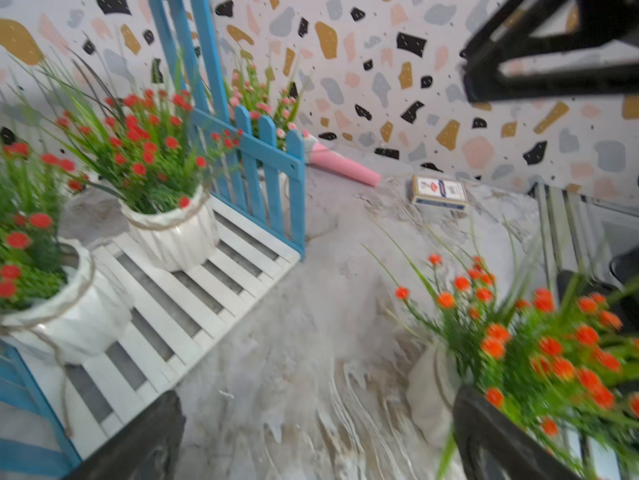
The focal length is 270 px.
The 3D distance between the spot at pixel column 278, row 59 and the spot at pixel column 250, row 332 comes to 541 mm.
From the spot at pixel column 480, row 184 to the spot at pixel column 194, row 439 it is 560 mm.
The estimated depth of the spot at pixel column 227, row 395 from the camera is 258 mm.
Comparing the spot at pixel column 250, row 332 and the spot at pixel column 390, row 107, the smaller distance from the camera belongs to the spot at pixel column 250, row 332.
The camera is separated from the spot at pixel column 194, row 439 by 234 mm.
